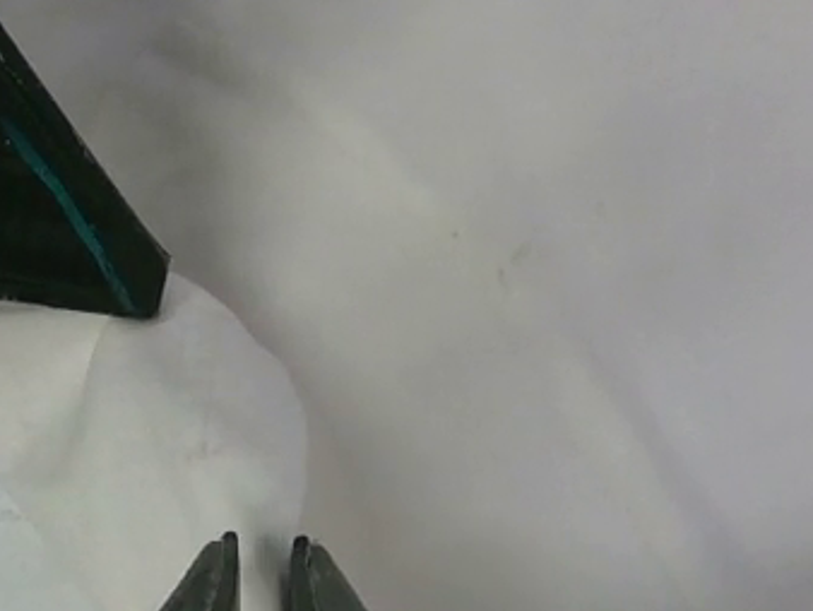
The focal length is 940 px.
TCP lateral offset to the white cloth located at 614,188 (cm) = right: 7.3
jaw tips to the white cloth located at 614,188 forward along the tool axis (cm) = 8.6
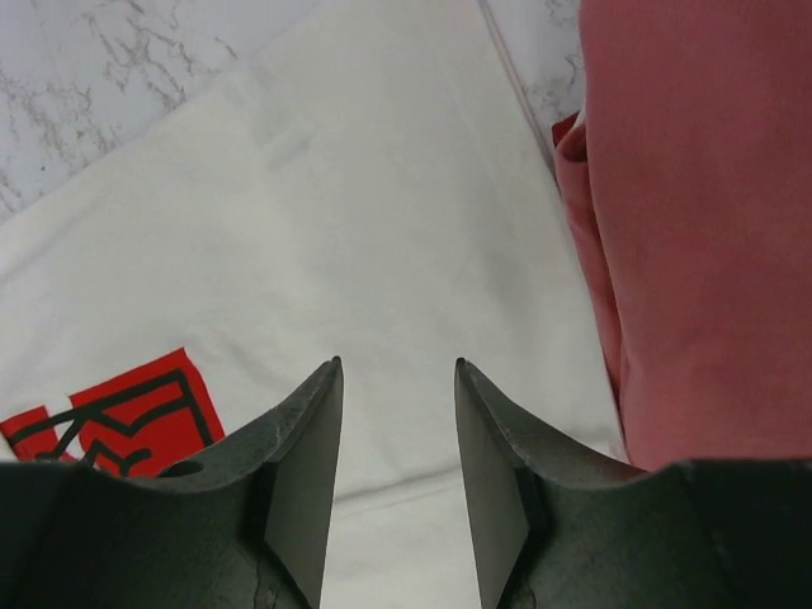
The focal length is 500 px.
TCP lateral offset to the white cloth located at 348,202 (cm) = left: 2.5
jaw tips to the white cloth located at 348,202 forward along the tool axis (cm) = 12.0
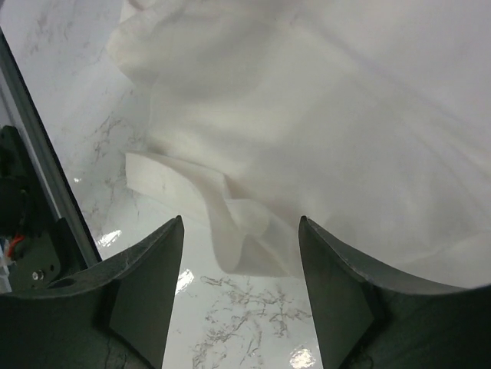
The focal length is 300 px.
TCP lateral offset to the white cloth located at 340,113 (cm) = right: 6.2
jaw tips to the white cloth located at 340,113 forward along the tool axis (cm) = 7.2
